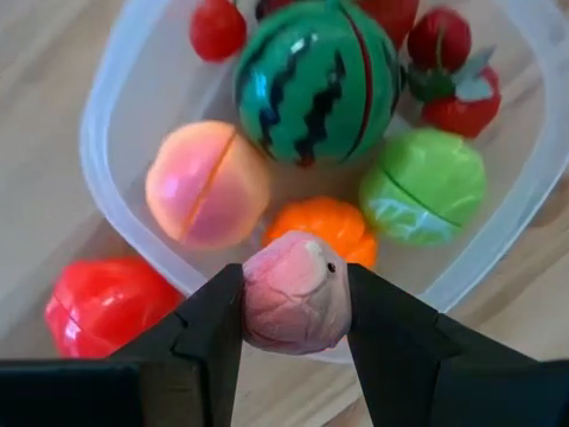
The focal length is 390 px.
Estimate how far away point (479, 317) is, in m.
0.211
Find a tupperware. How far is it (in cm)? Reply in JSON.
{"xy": [123, 88], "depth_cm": 18.2}
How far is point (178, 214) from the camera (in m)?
0.150
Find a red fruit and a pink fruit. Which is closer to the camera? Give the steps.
Red fruit: pixel (110, 305), depth ≈ 16.3 cm
Pink fruit: pixel (291, 292), depth ≈ 9.1 cm
Depths: 9.1 < 16.3
Closer: pink fruit
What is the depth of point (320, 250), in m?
0.097
